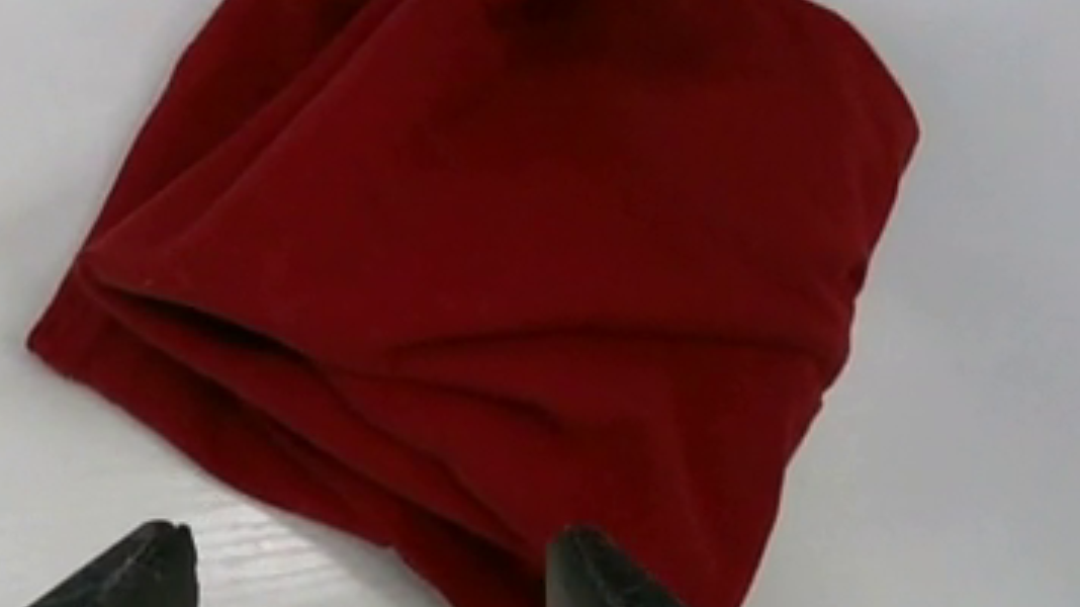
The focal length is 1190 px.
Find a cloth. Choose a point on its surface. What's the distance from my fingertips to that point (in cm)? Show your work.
Where the fingertips would meet: at (374, 544), depth ≈ 14.9 cm
Cloth: at (483, 238), depth ≈ 27.9 cm
Ahead = object depth - fingertip depth = 27.9 - 14.9 = 13.0 cm
Right of the fingertips ≈ 2.1 cm
Down from the fingertips ≈ -5.8 cm
Distance = √(ahead² + right² + down²) = √(13.0² + 2.1² + (-5.8)²) = 14.4 cm
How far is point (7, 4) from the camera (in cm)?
30.3
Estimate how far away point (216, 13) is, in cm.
31.1
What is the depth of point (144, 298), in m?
0.27
